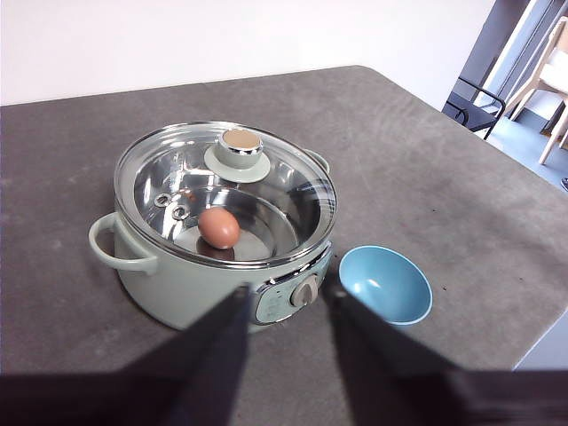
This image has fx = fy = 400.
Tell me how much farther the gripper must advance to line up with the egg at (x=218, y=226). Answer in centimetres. 31.9cm in the pointing direction.
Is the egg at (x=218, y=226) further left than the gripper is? yes
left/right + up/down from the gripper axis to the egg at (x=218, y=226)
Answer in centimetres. Move 8.4cm to the left and 10.7cm down.
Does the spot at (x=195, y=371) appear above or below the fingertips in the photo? In the photo, the spot at (x=195, y=371) is below the fingertips.
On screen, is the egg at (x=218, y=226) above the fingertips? Yes.
